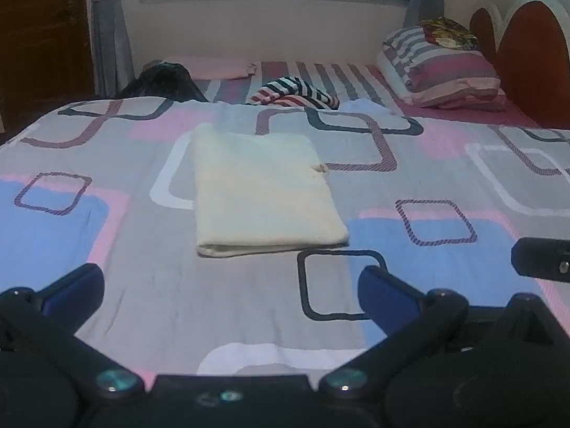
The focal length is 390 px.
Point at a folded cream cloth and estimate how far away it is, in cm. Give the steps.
Pixel: (264, 197)
Edges: (195, 191), (326, 181)
Size in pixels = √((326 − 195)² + (191 − 181)²) = 131 px
True size ≈ 19.7 cm
Depth = focal length × true size / size in pixels = 390 × 19.7 / 131 = 58.6 cm
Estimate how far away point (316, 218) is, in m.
0.506
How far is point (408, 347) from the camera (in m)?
0.069
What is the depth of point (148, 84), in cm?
125.1
